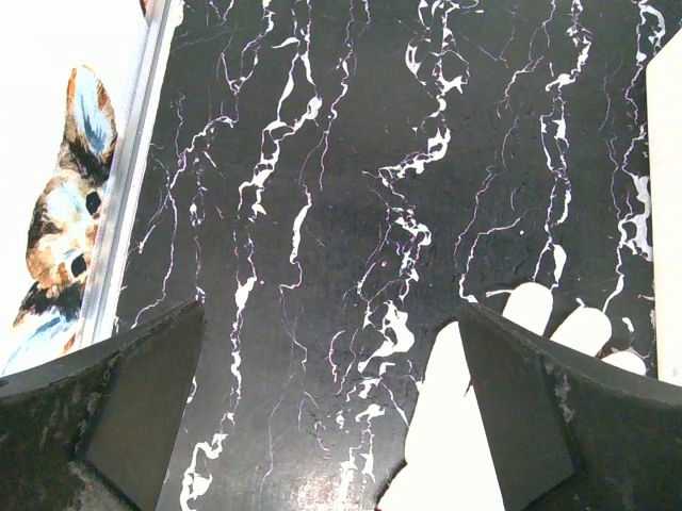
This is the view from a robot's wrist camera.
So how far away from us is the spot at (x=329, y=309) in this picture? In centimeters, please. Just the number. -> 33.0
How far away from the viewer does the spot at (x=593, y=325) sit? In centimeters, please. Just the number. -> 29.6
Give me the range from the camera to the spot at (x=524, y=481). In centimeters, please. Just the number. -> 9.9
In three-dimensional space, how far apart are the spot at (x=593, y=325) and the spot at (x=52, y=73)? In centimeters, please. Just the number. -> 46.3
What is the depth value of the spot at (x=417, y=136)? In centimeters, please. Just the number. -> 33.2
how far away is the spot at (x=52, y=73) from the camera in this shot
In centimeters, please. Just the number. -> 33.8
